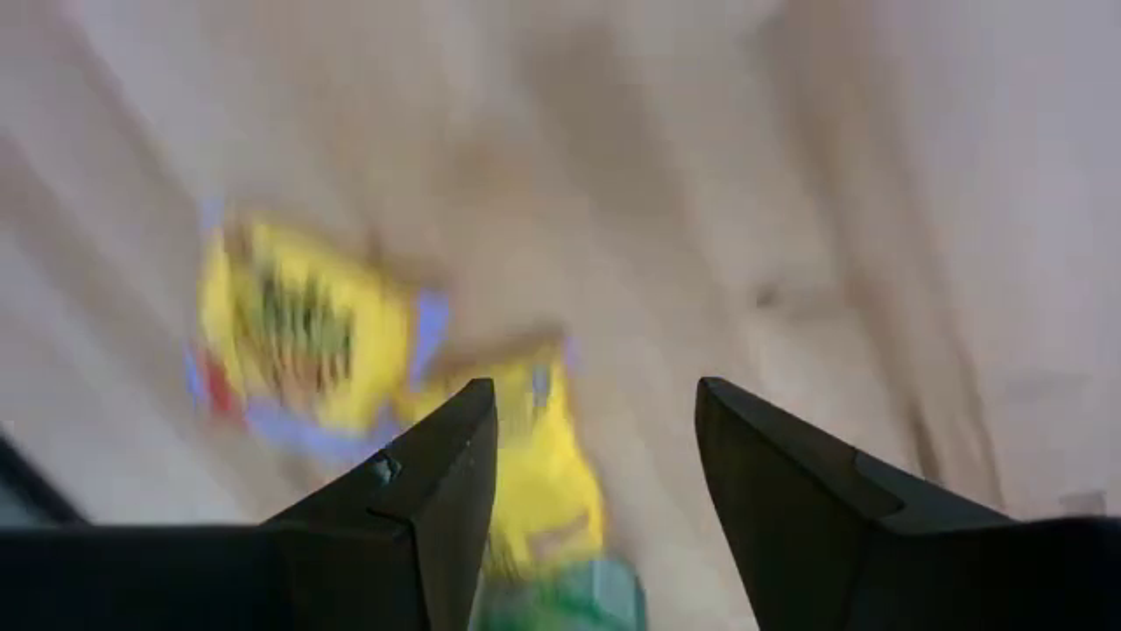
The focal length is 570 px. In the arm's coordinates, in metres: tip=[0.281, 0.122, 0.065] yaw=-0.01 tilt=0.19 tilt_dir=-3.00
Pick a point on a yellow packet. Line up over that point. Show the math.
Yellow packet: pixel (547, 516)
Going straight down, the gripper lands at: (635, 286)
Gap right in the picture ≈ -0.023 m
Gap up in the picture ≈ -0.076 m
Picture right, in the arm's axes = (cos(yaw), sin(yaw)) = (cos(-0.01), sin(-0.01)) = (1.000, -0.010)
Picture up, in the arm's axes = (-sin(yaw), cos(yaw)) = (0.010, 1.000)
Move = gap right * picture right + gap up * picture up = -0.023 * (1.000, -0.010) + (-0.076) * (0.010, 1.000) = (-0.024, -0.076) m
Goal = tip + move = (0.281, 0.122) + (-0.024, -0.076) = (0.257, 0.046) m
Distance to move = sqrt((-0.024)^2 + (-0.076)^2) = 0.080 m
Already lined up (within 0.02 m)? 0.080 >= 0.02, so no
